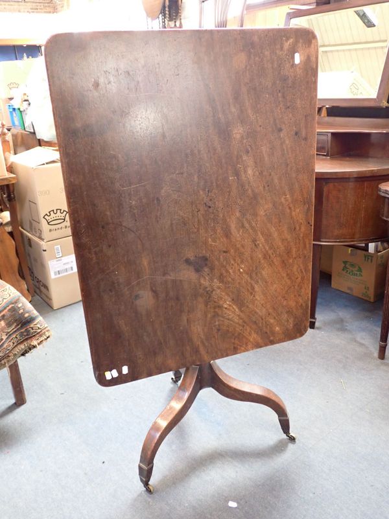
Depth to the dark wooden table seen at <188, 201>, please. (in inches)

67.6 inches

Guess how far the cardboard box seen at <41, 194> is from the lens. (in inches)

114.8 inches

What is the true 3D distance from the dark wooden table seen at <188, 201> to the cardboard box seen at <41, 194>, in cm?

136.3 centimeters

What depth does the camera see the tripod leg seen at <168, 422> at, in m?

1.997 meters

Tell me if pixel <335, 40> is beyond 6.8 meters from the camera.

no

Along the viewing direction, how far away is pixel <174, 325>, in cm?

180.9 centimeters

